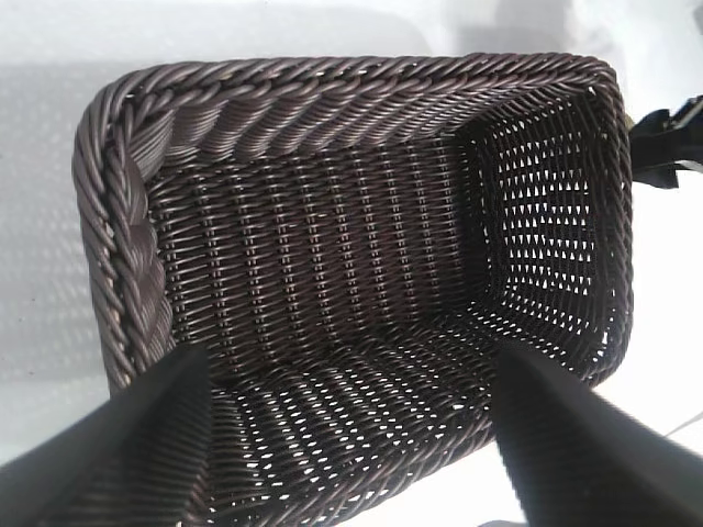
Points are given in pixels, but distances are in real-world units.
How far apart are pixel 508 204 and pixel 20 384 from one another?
28.6 cm

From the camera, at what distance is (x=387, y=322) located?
0.349 meters

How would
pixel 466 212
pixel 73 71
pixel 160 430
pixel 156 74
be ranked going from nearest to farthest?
pixel 160 430 → pixel 156 74 → pixel 73 71 → pixel 466 212

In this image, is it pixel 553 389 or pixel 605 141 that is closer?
pixel 553 389

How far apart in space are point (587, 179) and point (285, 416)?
0.678 ft

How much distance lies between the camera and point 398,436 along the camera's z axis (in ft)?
0.849

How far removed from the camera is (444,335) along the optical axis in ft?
1.136

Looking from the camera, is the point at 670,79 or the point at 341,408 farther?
the point at 670,79

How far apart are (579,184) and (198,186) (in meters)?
0.209

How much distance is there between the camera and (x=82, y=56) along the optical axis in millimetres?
270

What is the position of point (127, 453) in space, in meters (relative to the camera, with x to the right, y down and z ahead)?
(-0.031, 0.028, 0.077)

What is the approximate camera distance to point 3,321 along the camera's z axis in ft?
0.852

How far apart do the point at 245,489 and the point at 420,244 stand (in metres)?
0.185

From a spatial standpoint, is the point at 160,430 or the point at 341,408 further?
the point at 341,408

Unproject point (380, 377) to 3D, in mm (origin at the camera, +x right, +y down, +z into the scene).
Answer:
(12, 69, 305)

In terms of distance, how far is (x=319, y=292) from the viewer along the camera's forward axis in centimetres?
32.6

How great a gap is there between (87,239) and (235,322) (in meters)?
0.125

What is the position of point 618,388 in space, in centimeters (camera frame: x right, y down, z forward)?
(22.6, 12.1, 49.5)

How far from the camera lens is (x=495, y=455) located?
16.66 inches

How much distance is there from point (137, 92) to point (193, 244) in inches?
4.47

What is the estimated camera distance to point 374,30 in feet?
1.145

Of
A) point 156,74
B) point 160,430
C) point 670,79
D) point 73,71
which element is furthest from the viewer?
point 670,79

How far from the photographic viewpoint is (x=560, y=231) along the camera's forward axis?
1.101ft
